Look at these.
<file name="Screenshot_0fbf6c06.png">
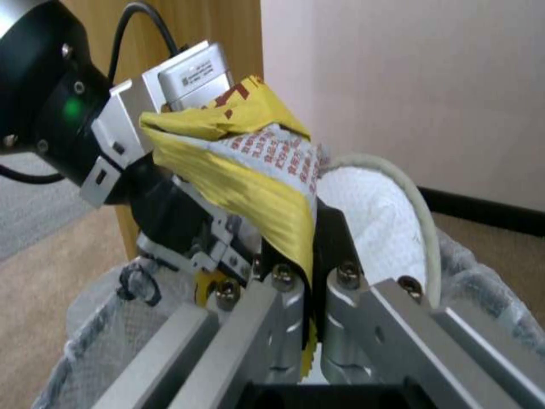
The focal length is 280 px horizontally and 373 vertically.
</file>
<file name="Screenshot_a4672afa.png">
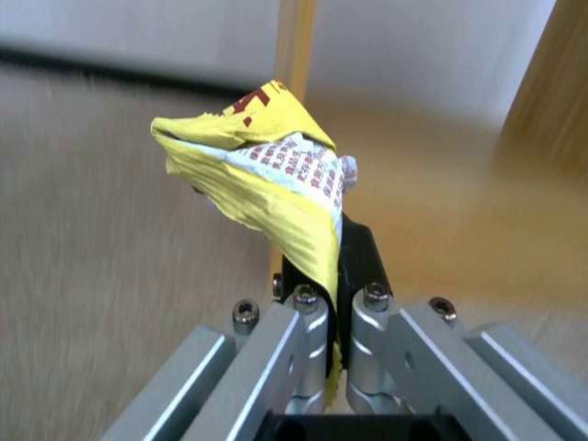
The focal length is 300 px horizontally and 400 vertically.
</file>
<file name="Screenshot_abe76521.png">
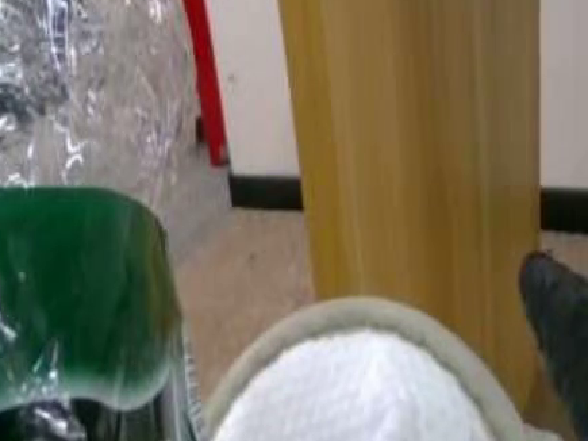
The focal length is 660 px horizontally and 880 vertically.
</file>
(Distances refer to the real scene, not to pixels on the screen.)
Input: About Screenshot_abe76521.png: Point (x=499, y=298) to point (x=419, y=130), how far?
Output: about 18.5 cm
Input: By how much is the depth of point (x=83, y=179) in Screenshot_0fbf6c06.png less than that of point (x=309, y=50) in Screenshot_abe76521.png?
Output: 14.1 cm
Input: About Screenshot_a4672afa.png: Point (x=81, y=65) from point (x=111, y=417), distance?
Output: about 68.4 cm
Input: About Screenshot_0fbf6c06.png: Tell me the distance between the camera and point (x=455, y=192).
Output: about 74.6 cm
